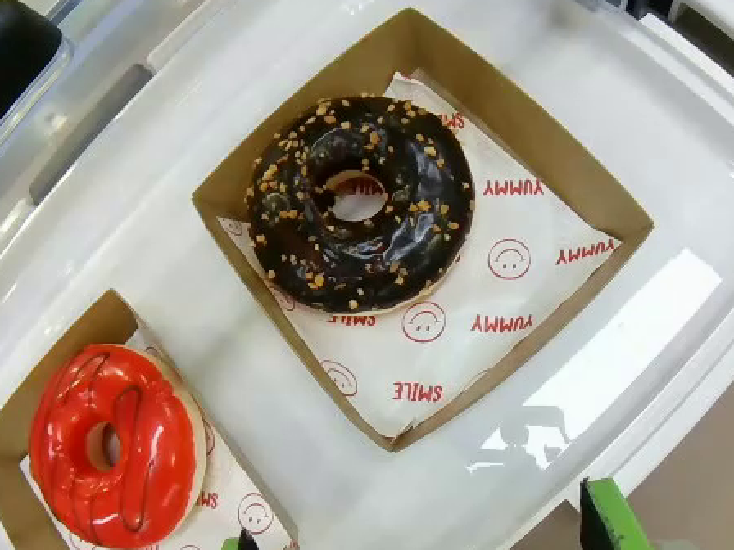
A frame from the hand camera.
Input: Compute the depth of the red donut at (113, 442) in camera coordinates. Answer in inches. Reply in plain English.
Output: 9.6 in from the camera.
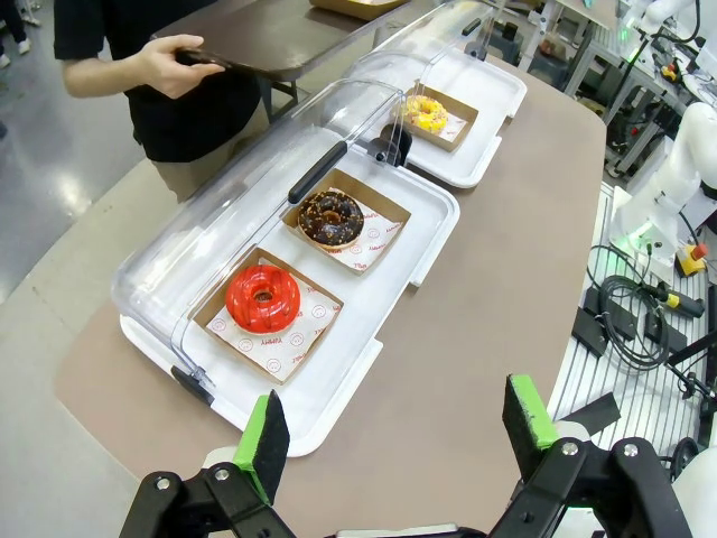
Input: Compute the depth of the red donut at (263, 296) in camera coordinates. Answer in inches. Reply in plain English.
Output: 19.5 in from the camera.
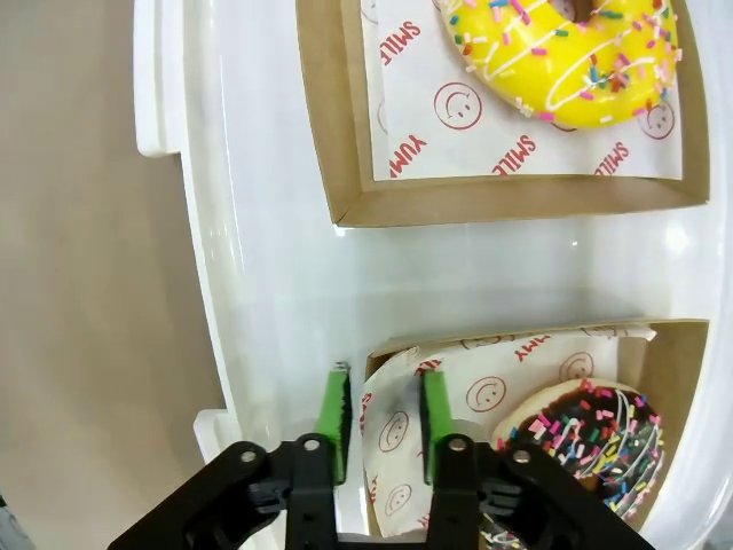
Input: Compute the depth of the cardboard tray at (503, 337) in camera coordinates. Answer in inches. Reply in plain English.
Output: 5.6 in from the camera.
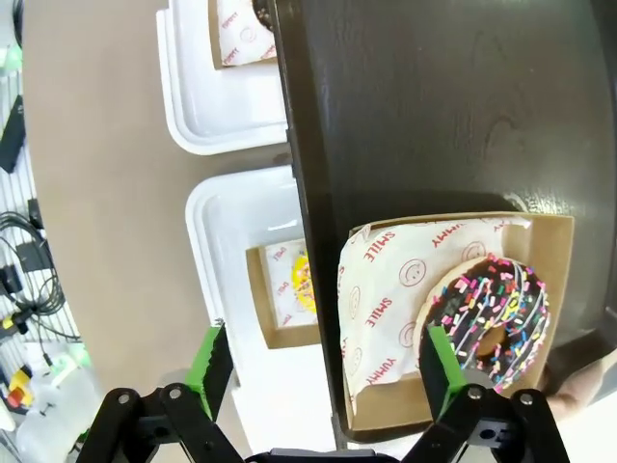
Input: Compute the depth of pixel (122, 447) in camera coordinates. Answer in inches. Reply in plain English.
Output: 2.8 in from the camera.
